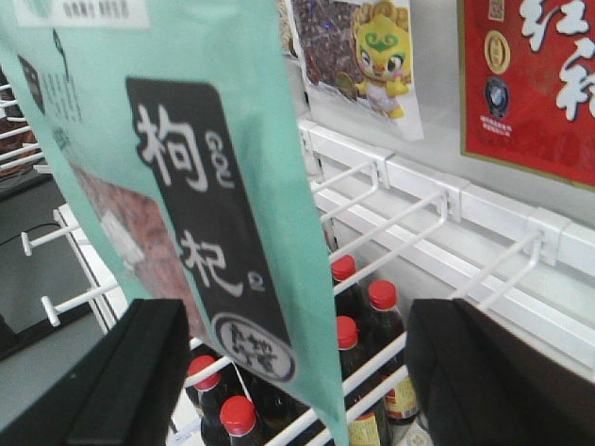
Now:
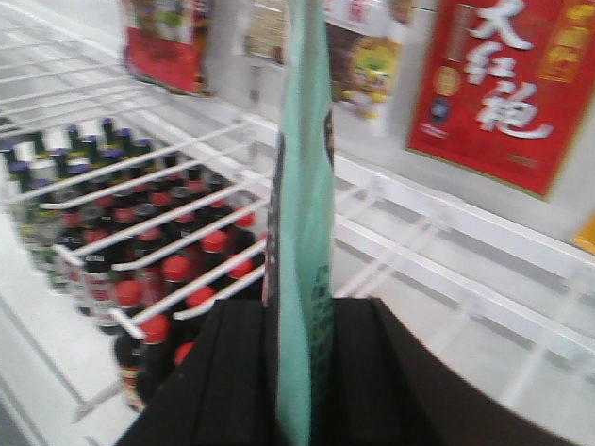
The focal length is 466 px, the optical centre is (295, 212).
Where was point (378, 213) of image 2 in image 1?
[460, 233]
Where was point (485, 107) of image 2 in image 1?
[560, 83]
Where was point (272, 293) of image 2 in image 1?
on the gripper
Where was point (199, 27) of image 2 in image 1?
hidden
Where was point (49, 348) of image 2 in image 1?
hidden
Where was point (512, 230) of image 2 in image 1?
out of view
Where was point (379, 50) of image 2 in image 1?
[380, 21]
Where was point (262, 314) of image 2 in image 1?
on the gripper
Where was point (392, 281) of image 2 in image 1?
hidden
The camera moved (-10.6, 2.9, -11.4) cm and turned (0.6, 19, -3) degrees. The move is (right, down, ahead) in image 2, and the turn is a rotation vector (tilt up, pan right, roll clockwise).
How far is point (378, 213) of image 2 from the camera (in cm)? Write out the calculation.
In image 1: (460, 233)
Lens distortion: small
With the camera's turn undone = (460, 233) rotated by (-0.6, -19, 3) degrees = (298, 241)
Shift in x = 298 - 378 = -80 px
Pixels from centre = 298 - 295 = 3 px
Depth = (focal length × move right - pixels from centre × move ahead) / shift = (466 × (-10.6) - 3 × (-11.4)) / (-80) = (-4939.6 - (-34.2)) / (-80) = -4905.4 / (-80) = 61.3 cm
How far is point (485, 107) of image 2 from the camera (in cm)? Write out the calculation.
In image 1: (560, 83)
Lens distortion: small
With the camera's turn undone = (560, 83) rotated by (-0.6, -19, 3) degrees = (387, 112)
Shift in x = 387 - 485 = -98 px
Pixels from centre = 387 - 295 = 92 px
Depth = (focal length × move right - pixels from centre × move ahead) / shift = (466 × (-10.6) - 92 × (-11.4)) / (-98) = (-4939.6 - (-1048.8)) / (-98) = -3890.8 / (-98) = 39.7 cm
